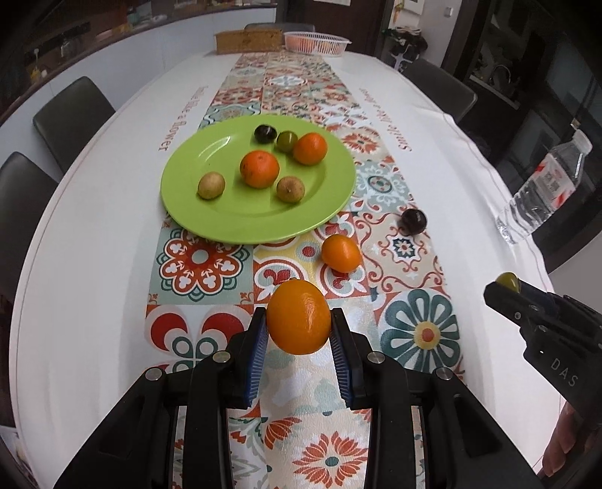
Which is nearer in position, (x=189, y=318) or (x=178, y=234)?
(x=189, y=318)

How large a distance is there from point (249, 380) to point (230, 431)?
0.115 meters

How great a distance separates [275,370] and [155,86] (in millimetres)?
760

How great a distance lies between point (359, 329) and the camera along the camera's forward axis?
17.9cm

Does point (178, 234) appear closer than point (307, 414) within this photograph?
No

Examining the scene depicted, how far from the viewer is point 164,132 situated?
0.301m

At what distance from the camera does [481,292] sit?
20.4cm

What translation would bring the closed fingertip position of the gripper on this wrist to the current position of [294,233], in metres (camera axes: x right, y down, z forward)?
(-0.003, -0.053, 0.063)

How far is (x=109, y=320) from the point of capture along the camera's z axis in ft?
0.520

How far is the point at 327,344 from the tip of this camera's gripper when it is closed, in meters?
0.059

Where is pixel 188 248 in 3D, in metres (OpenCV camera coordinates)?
(-0.104, -0.007, 0.202)

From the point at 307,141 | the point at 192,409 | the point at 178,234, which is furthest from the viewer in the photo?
the point at 307,141

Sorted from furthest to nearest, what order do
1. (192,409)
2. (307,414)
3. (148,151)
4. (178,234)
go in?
(148,151) → (178,234) → (307,414) → (192,409)

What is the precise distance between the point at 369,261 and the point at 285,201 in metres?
0.099

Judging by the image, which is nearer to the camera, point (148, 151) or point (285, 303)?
point (285, 303)

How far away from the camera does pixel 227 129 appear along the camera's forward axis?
0.894 feet

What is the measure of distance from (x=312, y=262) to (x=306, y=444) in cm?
15.4

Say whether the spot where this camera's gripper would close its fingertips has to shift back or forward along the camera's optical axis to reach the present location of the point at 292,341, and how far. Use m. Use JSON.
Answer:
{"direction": "back", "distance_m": 0.027}

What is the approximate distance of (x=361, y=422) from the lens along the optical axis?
0.463ft

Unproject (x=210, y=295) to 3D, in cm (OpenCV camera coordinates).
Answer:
(-7.4, 3.3, 18.3)

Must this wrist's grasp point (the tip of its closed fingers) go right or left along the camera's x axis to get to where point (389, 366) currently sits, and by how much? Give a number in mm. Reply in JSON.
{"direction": "right", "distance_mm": 32}

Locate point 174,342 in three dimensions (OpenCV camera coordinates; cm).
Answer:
(-10.1, 7.1, 16.0)

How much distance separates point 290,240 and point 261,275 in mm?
44

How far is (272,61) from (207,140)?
0.536m

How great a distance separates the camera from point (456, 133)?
406 mm

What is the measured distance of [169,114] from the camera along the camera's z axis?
0.333 metres

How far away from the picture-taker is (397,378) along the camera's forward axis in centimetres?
6.3
